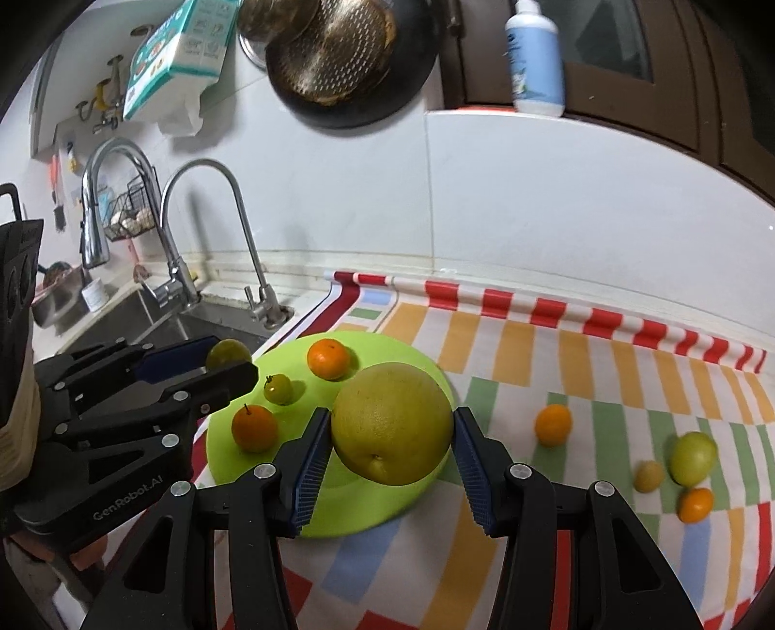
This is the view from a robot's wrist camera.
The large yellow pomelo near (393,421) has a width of 5 centimetres.
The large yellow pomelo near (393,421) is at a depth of 10 centimetres.
